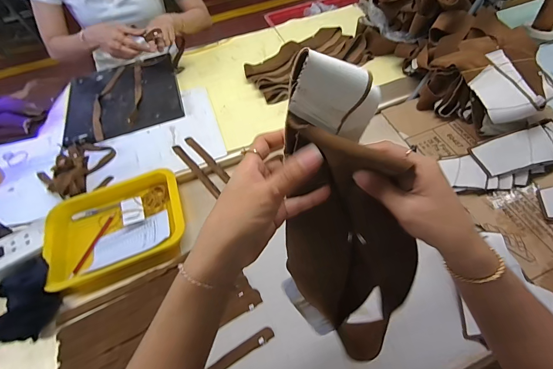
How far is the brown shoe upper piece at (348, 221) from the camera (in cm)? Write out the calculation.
Endpoints: (348, 63), (354, 361)
Physical span ≈ 30.7 cm
Apparent span = √((354 - 348)² + (361 - 63)²) = 298 px
Focal length ≈ 310 px
Distance = focal length × physical span / apparent span = 310 × 30.7 / 298 = 31.9 cm
